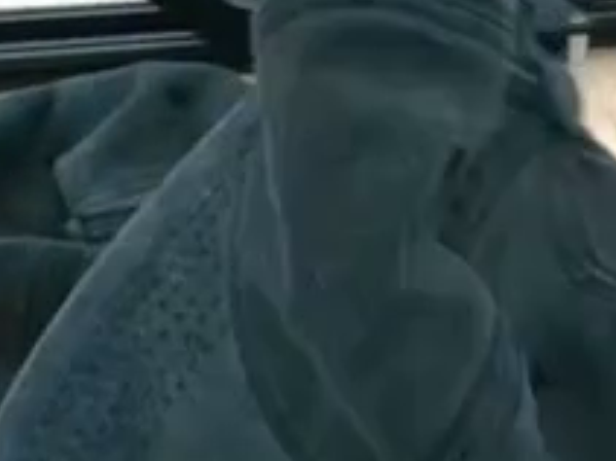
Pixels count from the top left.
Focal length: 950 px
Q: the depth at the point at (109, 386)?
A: 202 mm
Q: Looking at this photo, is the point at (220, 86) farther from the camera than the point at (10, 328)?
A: Yep
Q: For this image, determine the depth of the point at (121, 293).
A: 209 mm
